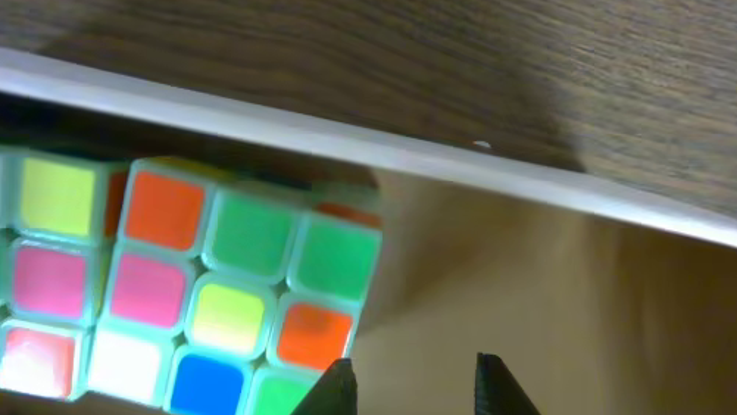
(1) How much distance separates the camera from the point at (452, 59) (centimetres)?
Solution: Roughly 15.2 cm from the viewpoint.
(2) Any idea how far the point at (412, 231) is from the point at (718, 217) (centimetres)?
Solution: Roughly 10.7 cm in a straight line.
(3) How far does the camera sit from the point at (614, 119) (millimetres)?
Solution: 153 mm, roughly.
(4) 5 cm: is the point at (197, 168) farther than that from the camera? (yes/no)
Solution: yes
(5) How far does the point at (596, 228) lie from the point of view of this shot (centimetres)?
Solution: Its depth is about 15.9 cm.
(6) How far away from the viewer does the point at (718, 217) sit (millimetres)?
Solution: About 157 mm from the camera.
